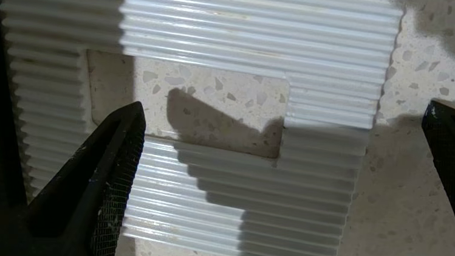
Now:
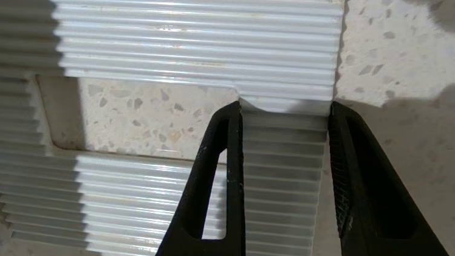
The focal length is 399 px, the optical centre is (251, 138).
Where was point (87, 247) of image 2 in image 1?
[124, 232]
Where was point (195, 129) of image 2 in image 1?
[245, 120]
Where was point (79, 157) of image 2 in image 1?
hidden
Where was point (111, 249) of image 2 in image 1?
[146, 240]
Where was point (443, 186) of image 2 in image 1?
out of view
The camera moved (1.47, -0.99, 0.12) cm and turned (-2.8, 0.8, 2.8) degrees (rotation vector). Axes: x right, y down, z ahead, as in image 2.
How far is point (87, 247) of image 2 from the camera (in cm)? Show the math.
Same point in image 1: (124, 232)
Lens distortion: small
With the camera's turn undone = (124, 232) rotated by (2.8, -0.8, -2.8) degrees = (123, 218)
Shift in x = 123 − 87 = 36 px
Pixels from centre = 123 − 251 = -128 px
Depth = (focal length × move right − pixels from centre × move ahead) / shift = (399 × 1.47 − (-128) × 0.12) / 36 = (586.53 − (-15.36)) / 36 = 601.89 / 36 = 16.7 cm
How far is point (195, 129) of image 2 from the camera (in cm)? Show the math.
Same point in image 1: (245, 120)
Lens distortion: small
With the camera's turn undone = (245, 120) rotated by (2.8, -0.8, -2.8) degrees = (238, 101)
Shift in x = 238 − 195 = 43 px
Pixels from centre = 238 − 251 = -13 px
Depth = (focal length × move right − pixels from centre × move ahead) / shift = (399 × 1.47 − (-13) × 0.12) / 43 = (586.53 − (-1.56)) / 43 = 588.09 / 43 = 13.7 cm
